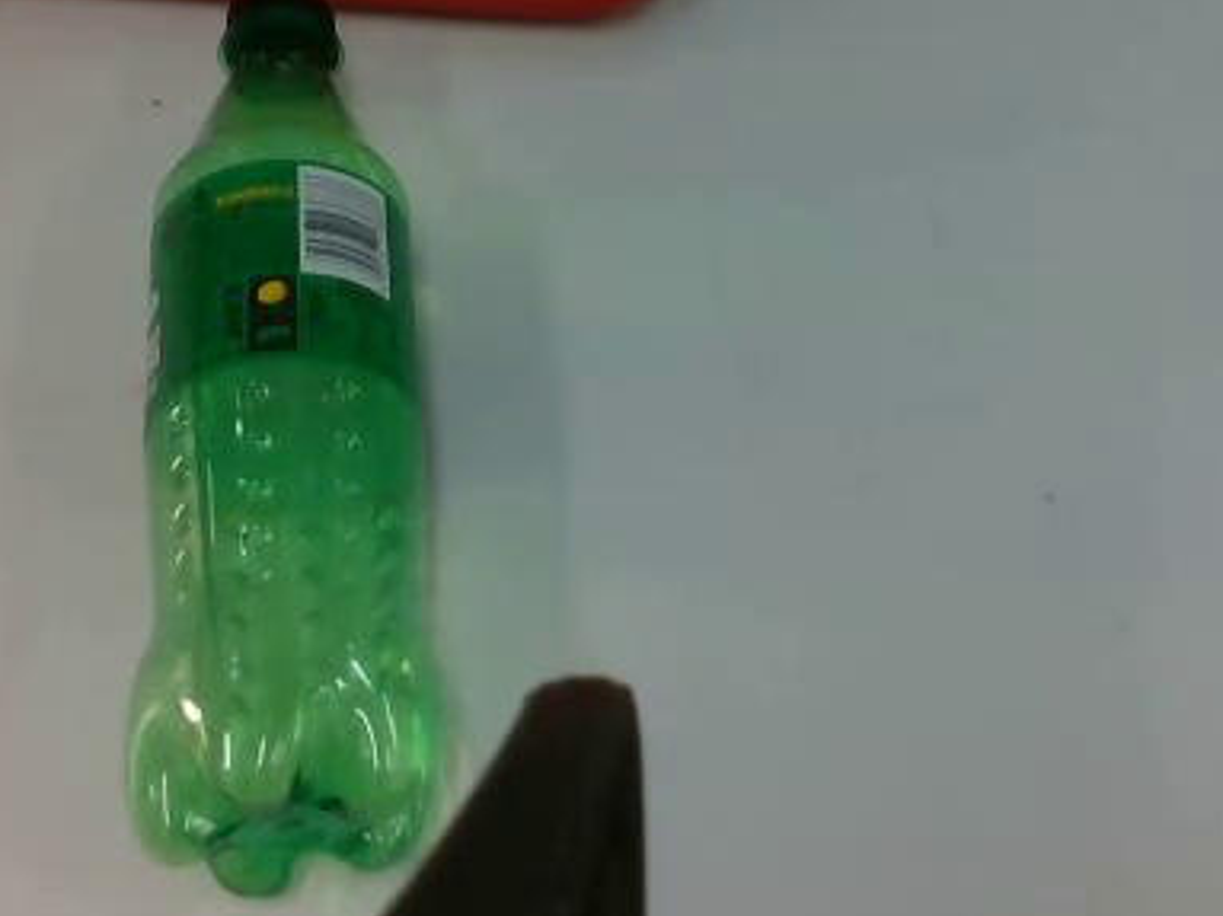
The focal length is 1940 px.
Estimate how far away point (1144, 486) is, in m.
0.466
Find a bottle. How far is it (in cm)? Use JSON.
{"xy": [285, 694], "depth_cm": 38.8}
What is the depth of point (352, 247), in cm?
45.0
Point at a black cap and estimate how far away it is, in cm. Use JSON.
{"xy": [276, 23], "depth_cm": 51.6}
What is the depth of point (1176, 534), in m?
0.458
